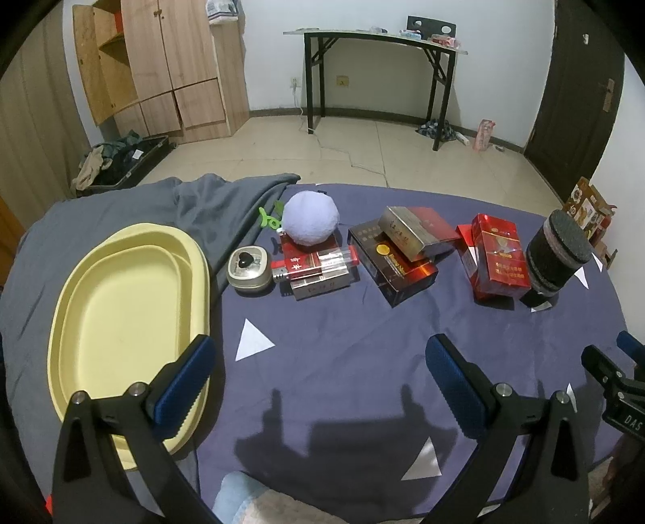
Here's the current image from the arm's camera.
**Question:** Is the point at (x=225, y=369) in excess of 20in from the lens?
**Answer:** No

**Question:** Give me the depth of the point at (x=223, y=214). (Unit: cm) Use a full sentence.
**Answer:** The point at (x=223, y=214) appears at a camera distance of 29.6cm.

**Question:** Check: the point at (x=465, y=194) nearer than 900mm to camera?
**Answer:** No

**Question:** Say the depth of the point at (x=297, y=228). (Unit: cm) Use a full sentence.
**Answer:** In camera coordinates, the point at (x=297, y=228) has a depth of 22.6cm.

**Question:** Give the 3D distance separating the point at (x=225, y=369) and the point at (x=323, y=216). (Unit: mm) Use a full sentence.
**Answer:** The straight-line distance between the point at (x=225, y=369) and the point at (x=323, y=216) is 169mm.

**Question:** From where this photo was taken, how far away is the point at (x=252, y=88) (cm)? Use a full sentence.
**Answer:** The point at (x=252, y=88) sits 153.2cm from the camera.

